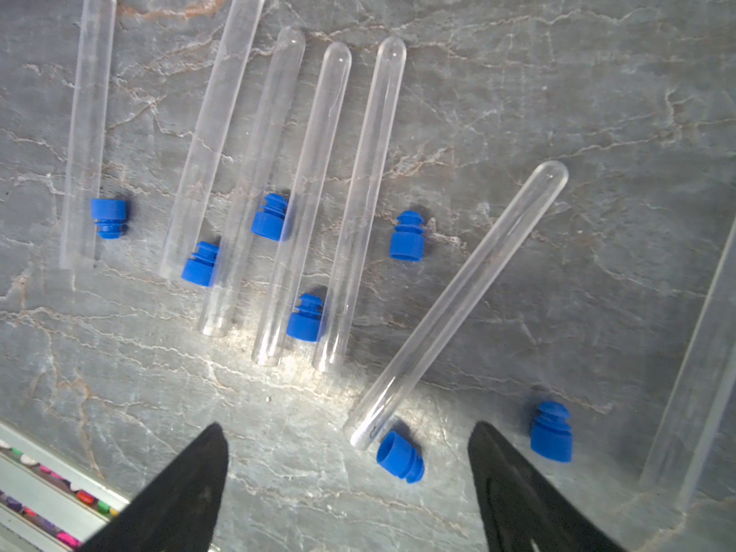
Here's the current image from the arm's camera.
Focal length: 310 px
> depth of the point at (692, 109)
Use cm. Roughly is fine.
14 cm
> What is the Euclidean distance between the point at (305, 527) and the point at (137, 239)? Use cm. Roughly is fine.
18 cm
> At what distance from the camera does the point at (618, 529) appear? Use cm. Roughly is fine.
15 cm
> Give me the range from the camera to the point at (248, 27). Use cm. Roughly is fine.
16 cm
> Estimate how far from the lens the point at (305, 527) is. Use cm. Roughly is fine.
17 cm
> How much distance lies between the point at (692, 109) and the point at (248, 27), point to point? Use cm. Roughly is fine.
21 cm
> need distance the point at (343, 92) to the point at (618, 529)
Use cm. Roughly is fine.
23 cm
